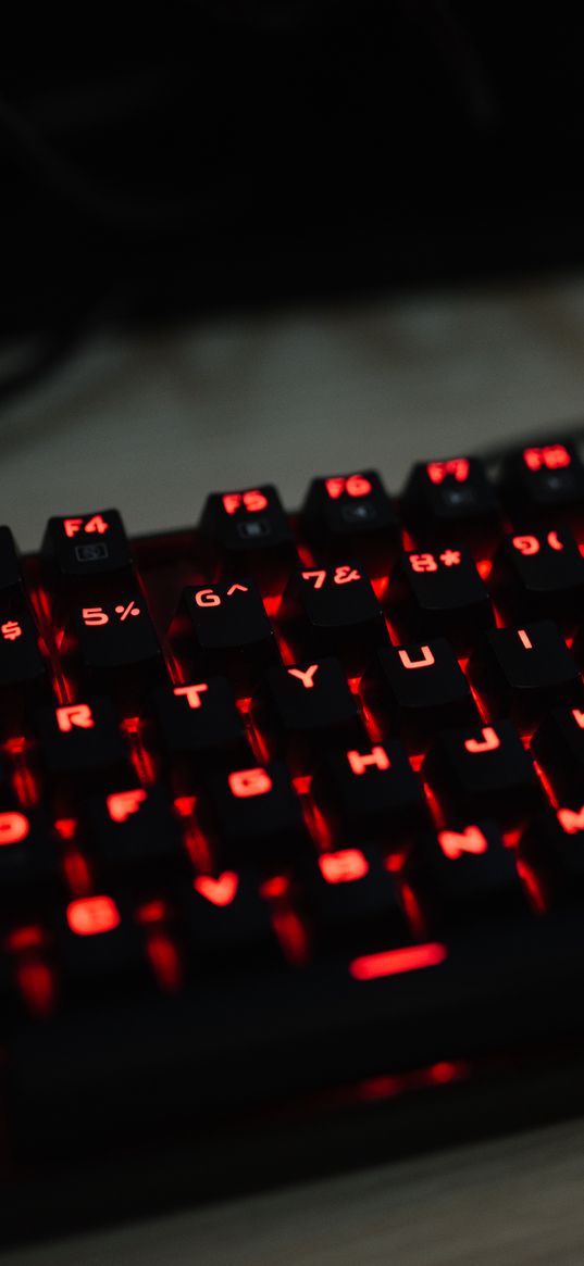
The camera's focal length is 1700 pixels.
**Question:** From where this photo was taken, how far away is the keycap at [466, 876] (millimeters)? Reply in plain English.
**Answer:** The depth of the keycap at [466, 876] is 248 mm.

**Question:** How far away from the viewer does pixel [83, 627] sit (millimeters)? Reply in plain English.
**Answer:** From the viewpoint of this photo, pixel [83, 627] is 269 mm away.

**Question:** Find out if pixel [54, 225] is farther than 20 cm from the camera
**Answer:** yes

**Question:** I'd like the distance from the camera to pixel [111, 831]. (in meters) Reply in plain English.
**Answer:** Pixel [111, 831] is at a depth of 0.246 m.

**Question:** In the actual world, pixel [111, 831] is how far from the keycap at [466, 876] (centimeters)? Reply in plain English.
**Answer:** The 3D distance between pixel [111, 831] and the keycap at [466, 876] comes to 5.2 cm.

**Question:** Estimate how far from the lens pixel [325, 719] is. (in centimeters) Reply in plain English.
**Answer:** The distance from the camera to pixel [325, 719] is 26.3 cm.

